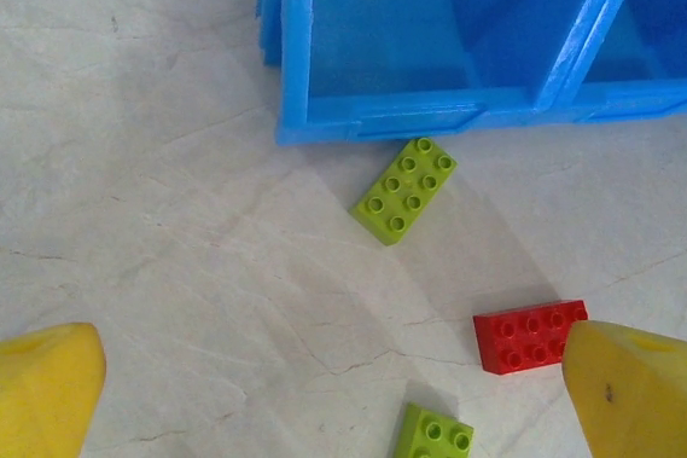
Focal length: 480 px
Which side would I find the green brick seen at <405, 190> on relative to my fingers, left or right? right
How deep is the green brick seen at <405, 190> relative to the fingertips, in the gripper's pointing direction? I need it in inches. 6.8 inches
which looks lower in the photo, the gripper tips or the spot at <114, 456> the spot at <114, 456>
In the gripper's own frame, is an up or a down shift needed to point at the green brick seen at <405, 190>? down
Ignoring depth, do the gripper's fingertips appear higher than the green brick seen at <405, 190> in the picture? no
